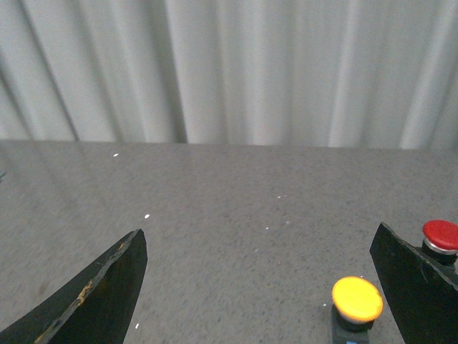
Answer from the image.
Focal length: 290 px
Question: I'm the arm. In my wrist camera, how far is the yellow button at pixel (x=356, y=299) above or below where I'm pointing, in cm?
Answer: 12.8 cm down

Question: Measured only along the gripper's pointing direction, how far away from the fingertips is the yellow button at pixel (x=356, y=299), in cm?
Answer: Approximately 6.9 cm

Question: how much to nudge the hand left or right for the yellow button at pixel (x=356, y=299)
(in cm)
Answer: 9.3 cm right

